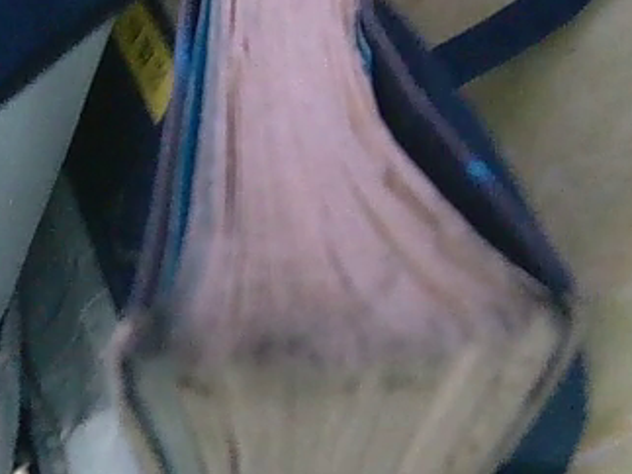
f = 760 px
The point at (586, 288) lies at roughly 287mm from the camera.
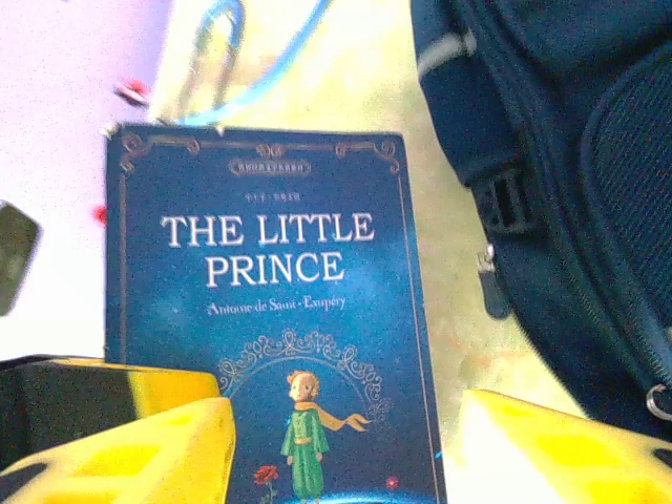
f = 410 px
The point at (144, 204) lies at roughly 179mm from the camera.
